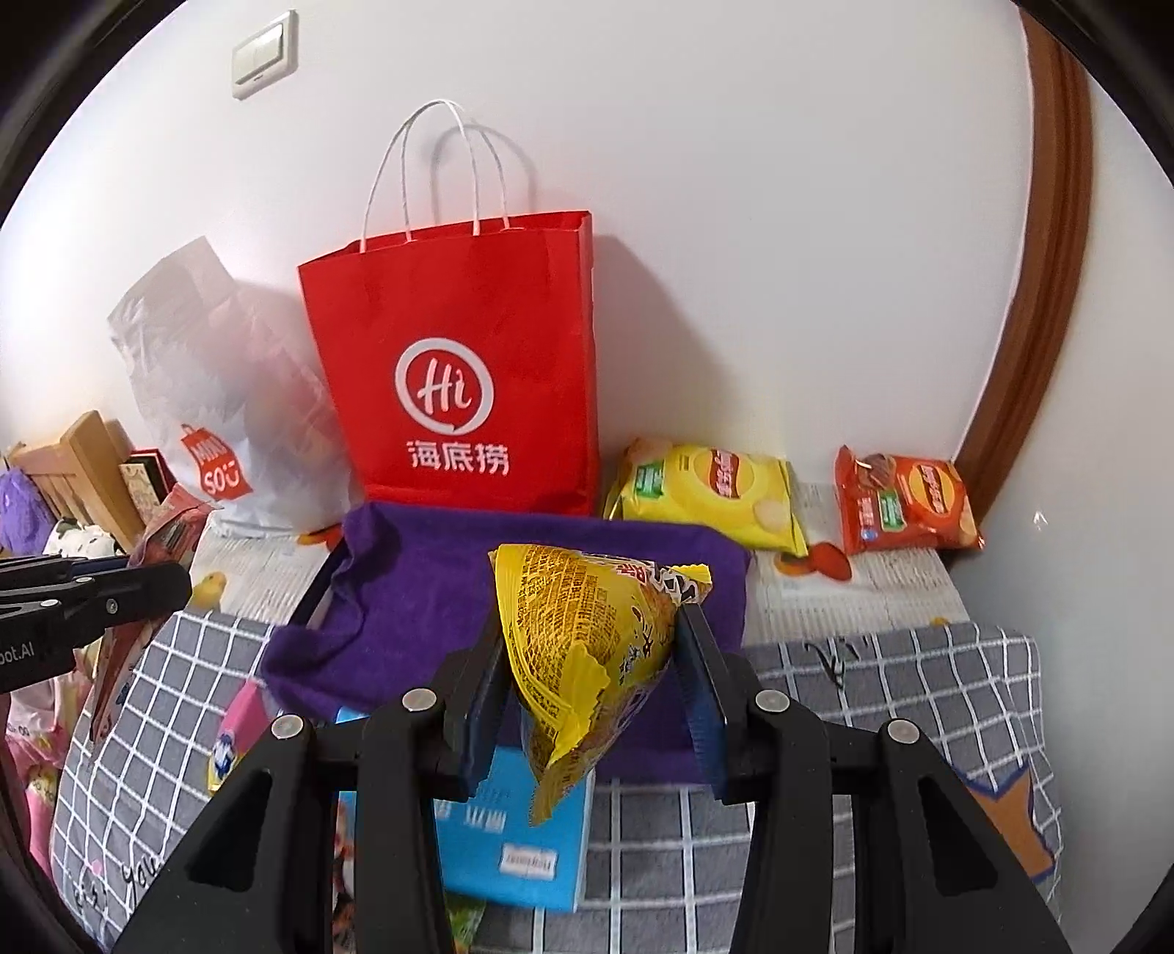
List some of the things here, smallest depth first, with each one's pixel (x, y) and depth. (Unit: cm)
yellow chip bag: [588, 638], 8.3 cm
blue box: [490, 850], 16.5 cm
red paper bag: [458, 359], 31.0 cm
purple cloth: [414, 587], 36.5 cm
red chip bag: [887, 502], 39.3 cm

